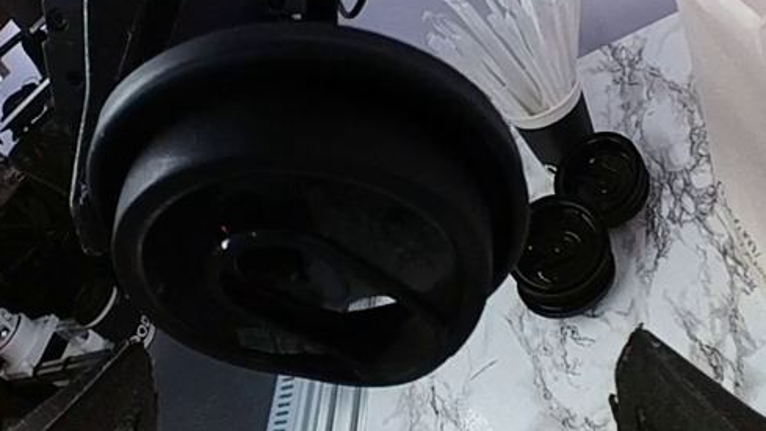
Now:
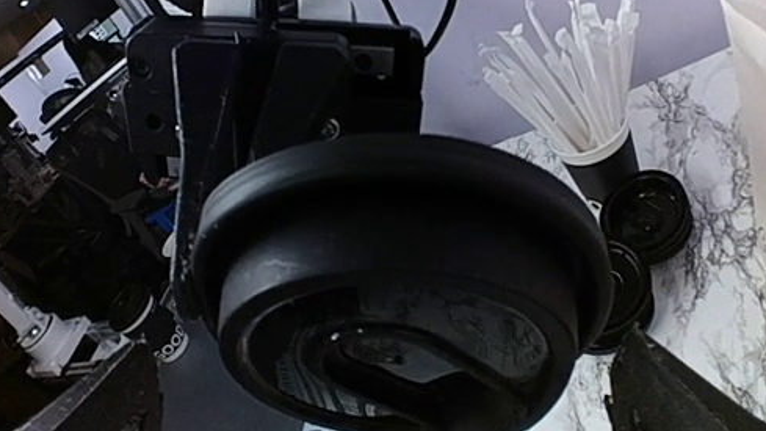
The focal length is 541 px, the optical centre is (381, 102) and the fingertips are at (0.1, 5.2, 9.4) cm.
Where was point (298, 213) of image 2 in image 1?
[184, 111]
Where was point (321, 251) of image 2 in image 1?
[200, 142]
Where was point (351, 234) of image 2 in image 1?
[234, 124]
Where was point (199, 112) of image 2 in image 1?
[105, 48]
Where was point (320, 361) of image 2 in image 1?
[217, 278]
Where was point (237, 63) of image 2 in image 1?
[146, 3]
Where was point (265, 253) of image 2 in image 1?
[150, 154]
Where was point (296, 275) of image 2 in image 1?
[174, 168]
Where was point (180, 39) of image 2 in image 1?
out of view
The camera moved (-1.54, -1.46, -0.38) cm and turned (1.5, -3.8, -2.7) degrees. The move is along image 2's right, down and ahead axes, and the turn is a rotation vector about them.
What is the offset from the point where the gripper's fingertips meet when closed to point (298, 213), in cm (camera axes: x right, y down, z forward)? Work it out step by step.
In image 1: (184, 111)
Lens distortion: too large to triangulate
Estimated depth ≈ 8.7 cm
Right of the camera = (x - centre x) * depth / focal length = (298 - 381) * 8.7 / 541 = -1.3 cm
Down from the camera = (y - centre y) * depth / focal length = (213 - 102) * 8.7 / 541 = 1.8 cm
From the fingertips = (right, down, depth) - fingertips = (-1.3, 1.8, 8.7) - (0.1, 5.2, 9.4) = (-1.4, -3.4, -0.7) cm
Would closing now pinch that exact spot? no
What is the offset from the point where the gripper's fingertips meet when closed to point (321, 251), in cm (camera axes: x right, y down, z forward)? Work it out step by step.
In image 1: (200, 142)
Lens distortion: small
Without the rotation = (200, 142) rotated by (-1.5, 3.8, 2.7) degrees = (237, 148)
Shift in y = 148 - 251 = -103 px
Pixels from centre = 148 - 102 = 46 px
Depth = (focal length * move down - pixels from centre * move ahead) / shift = (541 * (-1.46) - 46 * (-0.38)) / (-103) = (-789.86 - (-17.48)) / (-103) = -772.38 / (-103) = 7.5 cm
Right of the camera = (x - centre x) * depth / focal length = (321 - 381) * 7.5 / 541 = -0.8 cm
Down from the camera = (y - centre y) * depth / focal length = (251 - 102) * 7.5 / 541 = 2.1 cm
From the fingertips = (right, down, depth) - fingertips = (-0.8, 2.1, 7.5) - (0.1, 5.2, 9.4) = (-0.9, -3.1, -1.9) cm
Would closing now pinch that exact spot? no
